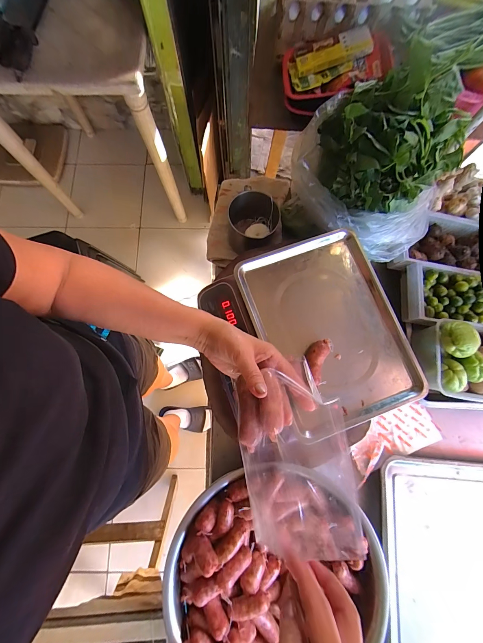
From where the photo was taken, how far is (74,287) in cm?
33.2

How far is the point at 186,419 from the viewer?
3.821 ft

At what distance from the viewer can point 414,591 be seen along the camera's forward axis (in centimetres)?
55.2

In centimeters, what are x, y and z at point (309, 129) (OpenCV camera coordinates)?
(13.5, -38.3, 54.3)

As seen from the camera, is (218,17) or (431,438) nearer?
(431,438)

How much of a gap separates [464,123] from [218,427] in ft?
2.471

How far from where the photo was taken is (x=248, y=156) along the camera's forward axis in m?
1.213

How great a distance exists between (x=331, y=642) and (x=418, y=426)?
544 millimetres

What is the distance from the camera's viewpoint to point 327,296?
0.477 m

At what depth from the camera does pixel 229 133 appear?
1089mm

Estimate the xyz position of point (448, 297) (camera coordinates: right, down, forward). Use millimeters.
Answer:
(454, -54, 595)

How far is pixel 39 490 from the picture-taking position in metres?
0.196

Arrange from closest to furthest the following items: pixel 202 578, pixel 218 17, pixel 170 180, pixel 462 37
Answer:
pixel 202 578
pixel 462 37
pixel 218 17
pixel 170 180

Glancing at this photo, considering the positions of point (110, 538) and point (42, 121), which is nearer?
point (110, 538)

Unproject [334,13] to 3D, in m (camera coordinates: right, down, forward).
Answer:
(0.188, -0.620, 0.549)

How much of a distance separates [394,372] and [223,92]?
3.445 ft

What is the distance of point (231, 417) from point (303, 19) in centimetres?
83.1

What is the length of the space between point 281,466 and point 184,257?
126.9 centimetres

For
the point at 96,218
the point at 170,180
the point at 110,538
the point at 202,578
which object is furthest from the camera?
the point at 96,218

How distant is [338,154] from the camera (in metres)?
0.502

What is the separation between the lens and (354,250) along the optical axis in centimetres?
49.6

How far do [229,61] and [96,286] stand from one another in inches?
36.83
